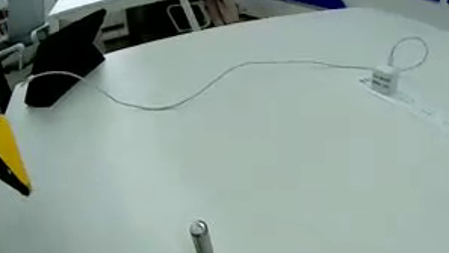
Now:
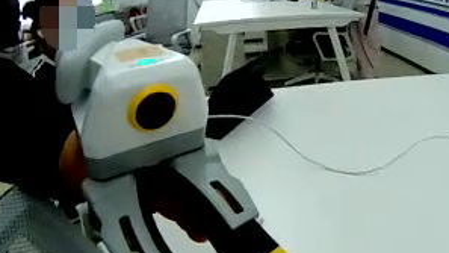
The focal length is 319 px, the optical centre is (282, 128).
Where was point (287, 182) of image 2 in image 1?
[102, 127]
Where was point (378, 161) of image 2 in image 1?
[194, 94]
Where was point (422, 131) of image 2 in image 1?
[247, 62]
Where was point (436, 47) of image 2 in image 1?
[294, 5]
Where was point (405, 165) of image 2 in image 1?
[222, 93]
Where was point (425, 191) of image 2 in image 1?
[241, 112]
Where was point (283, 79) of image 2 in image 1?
hidden
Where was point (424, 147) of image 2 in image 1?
[245, 75]
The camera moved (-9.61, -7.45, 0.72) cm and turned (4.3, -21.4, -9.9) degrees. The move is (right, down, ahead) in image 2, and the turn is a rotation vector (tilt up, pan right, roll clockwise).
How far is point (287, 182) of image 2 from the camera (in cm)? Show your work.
In image 1: (102, 127)
Lens distortion: too large to triangulate
Depth by eye ≈ 44.6 cm
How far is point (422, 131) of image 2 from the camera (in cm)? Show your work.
In image 1: (247, 62)
Lens distortion: too large to triangulate
Depth by eye ≈ 56.6 cm
